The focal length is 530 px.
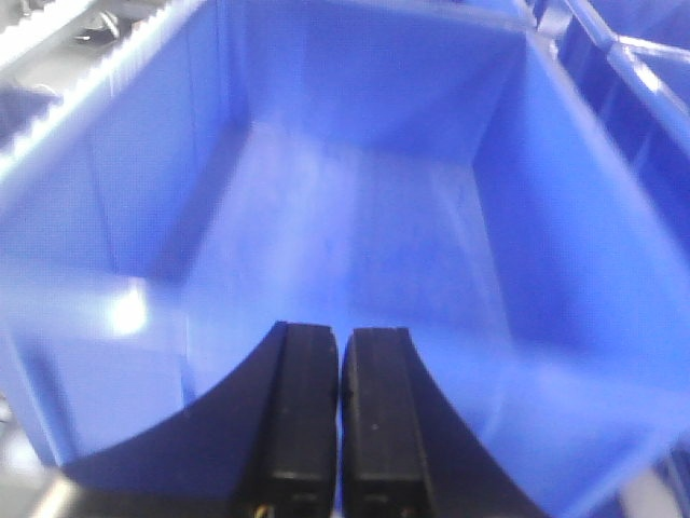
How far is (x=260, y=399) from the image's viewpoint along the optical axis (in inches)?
3.29

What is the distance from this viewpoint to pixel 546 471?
0.257 m

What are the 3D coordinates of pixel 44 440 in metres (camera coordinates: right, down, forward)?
(-0.147, 0.106, 0.276)

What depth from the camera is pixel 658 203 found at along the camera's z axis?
0.444 meters

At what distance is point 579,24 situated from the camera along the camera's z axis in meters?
0.658

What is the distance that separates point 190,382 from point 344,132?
1.518 feet

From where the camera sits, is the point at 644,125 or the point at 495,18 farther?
the point at 495,18

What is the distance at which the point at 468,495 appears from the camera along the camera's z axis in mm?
66

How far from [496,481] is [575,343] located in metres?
0.309

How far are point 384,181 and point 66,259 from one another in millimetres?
371

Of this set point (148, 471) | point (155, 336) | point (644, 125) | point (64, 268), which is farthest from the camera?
point (644, 125)

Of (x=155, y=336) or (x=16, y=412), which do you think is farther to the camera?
(x=16, y=412)

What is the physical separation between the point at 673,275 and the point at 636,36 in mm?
837

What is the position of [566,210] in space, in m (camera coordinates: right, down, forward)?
(0.172, -0.017, 0.390)

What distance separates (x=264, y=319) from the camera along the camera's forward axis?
0.692ft

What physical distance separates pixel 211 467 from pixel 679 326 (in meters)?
0.260

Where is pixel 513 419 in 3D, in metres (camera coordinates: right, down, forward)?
(0.078, 0.079, 0.229)

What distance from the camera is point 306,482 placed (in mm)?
74

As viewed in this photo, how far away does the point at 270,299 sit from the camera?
438 millimetres

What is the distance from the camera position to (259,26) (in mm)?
561

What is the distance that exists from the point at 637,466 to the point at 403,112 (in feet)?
1.479

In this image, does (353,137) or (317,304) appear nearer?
(317,304)

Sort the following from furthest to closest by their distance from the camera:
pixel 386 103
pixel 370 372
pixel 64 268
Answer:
1. pixel 386 103
2. pixel 64 268
3. pixel 370 372
